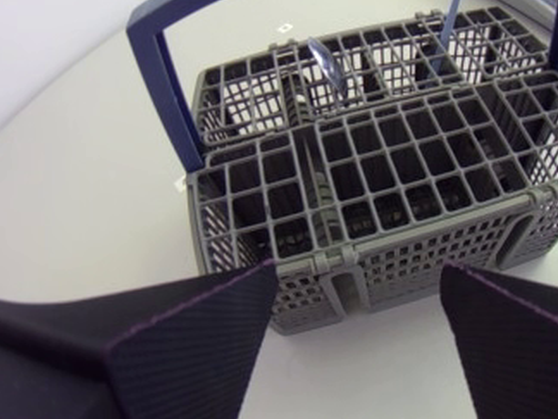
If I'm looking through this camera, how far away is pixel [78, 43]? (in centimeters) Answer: 54.1 centimeters
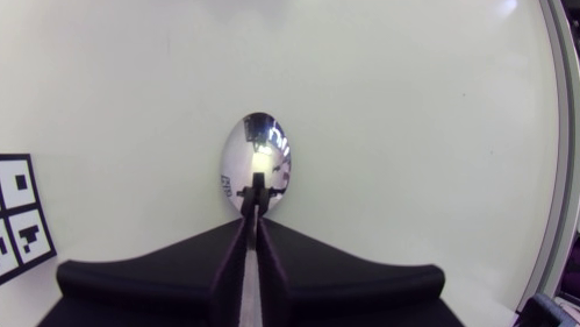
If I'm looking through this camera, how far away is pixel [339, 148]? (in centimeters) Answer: 12.0 centimeters
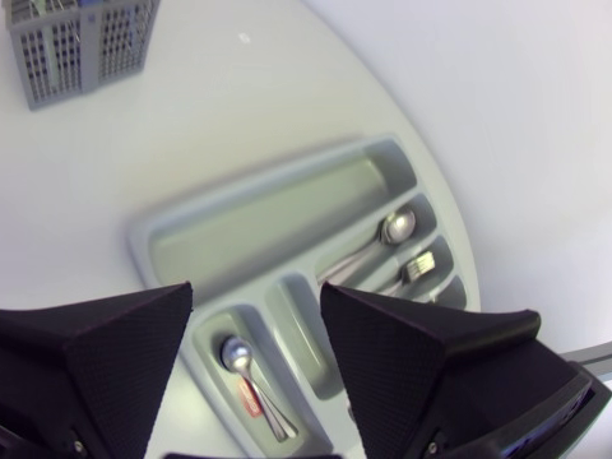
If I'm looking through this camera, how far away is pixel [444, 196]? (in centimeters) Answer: 53.0 centimeters
